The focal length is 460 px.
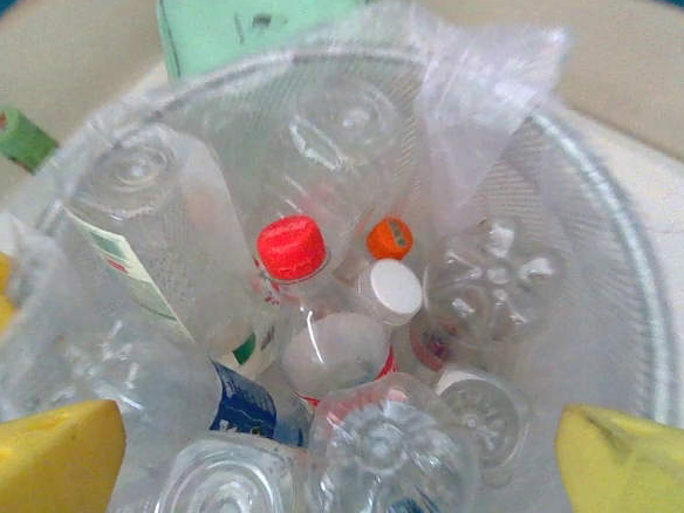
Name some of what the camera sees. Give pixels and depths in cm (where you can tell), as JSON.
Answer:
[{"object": "green can", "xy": [13, 138], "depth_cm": 49.1}, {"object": "orange cap", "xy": [390, 238], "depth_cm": 24.4}, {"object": "white cap", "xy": [395, 289]}, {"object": "red cap", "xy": [292, 248], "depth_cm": 20.3}]

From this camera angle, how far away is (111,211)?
0.185 metres

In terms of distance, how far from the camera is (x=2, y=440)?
0.235 ft

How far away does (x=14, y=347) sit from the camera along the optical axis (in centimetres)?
17.9

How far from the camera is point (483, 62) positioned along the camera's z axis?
19.1 cm

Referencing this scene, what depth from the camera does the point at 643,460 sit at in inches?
2.76

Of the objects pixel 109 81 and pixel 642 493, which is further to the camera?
pixel 109 81

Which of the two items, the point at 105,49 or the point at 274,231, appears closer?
the point at 274,231

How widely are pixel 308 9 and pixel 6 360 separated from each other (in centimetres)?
45.9

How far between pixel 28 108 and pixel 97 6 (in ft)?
0.537

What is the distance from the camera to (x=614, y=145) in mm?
478

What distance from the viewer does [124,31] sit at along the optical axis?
0.644 m

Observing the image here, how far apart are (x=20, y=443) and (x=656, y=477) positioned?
97 millimetres

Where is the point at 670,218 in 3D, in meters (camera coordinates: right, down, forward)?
(0.313, -0.036, 0.440)

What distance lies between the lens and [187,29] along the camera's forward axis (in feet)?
1.708

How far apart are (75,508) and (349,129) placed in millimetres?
180

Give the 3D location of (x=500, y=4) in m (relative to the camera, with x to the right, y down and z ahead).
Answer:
(0.164, -0.261, 0.477)

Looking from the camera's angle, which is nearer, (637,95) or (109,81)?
(637,95)
